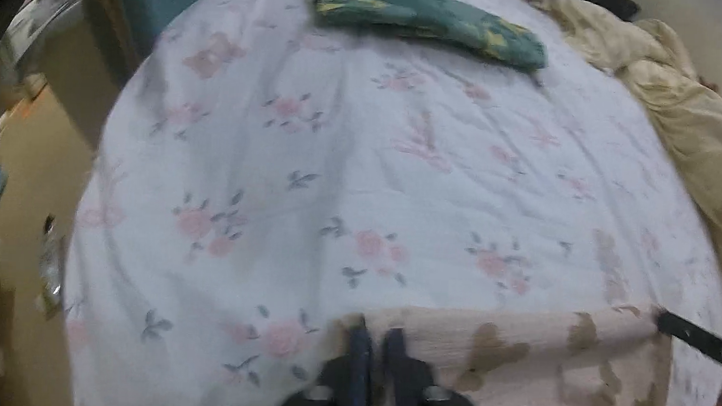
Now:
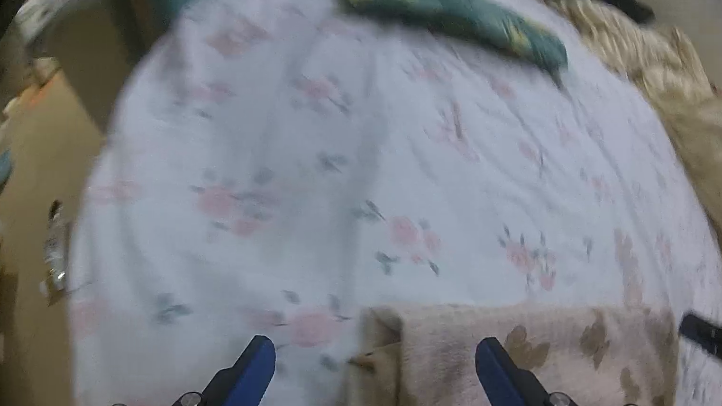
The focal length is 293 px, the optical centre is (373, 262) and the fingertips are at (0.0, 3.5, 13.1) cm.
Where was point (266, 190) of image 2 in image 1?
[238, 209]
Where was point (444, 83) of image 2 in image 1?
[416, 92]
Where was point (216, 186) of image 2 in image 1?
[193, 208]
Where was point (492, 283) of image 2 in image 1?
[461, 291]
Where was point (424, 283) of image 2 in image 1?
[390, 294]
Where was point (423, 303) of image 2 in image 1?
[389, 313]
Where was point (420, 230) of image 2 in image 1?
[387, 243]
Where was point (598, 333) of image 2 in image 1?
[574, 336]
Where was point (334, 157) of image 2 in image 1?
[303, 174]
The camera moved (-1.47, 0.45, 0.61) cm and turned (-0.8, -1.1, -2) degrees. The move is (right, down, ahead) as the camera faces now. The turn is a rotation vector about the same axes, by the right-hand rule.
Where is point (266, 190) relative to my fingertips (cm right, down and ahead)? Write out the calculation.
Match in image 1: (238, 209)
Lens distortion: too large to triangulate
Depth by eye ≈ 14.9 cm
Right of the camera ≈ -5.9 cm
Down from the camera ≈ -4.0 cm
From the fingertips = (right, down, depth) − fingertips = (-5.9, -4.0, 14.9) − (0.0, 3.5, 13.1) = (-5.9, -7.5, 1.8) cm
Between the fingers? no
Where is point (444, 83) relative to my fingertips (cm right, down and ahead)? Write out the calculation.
Match in image 1: (416, 92)
Lens distortion: too large to triangulate
Depth by eye ≈ 21.6 cm
Right of the camera ≈ 6.2 cm
Down from the camera ≈ -15.7 cm
From the fingertips = (right, down, depth) − fingertips = (6.2, -15.7, 21.6) − (0.0, 3.5, 13.1) = (6.2, -19.2, 8.5) cm
Between the fingers? no
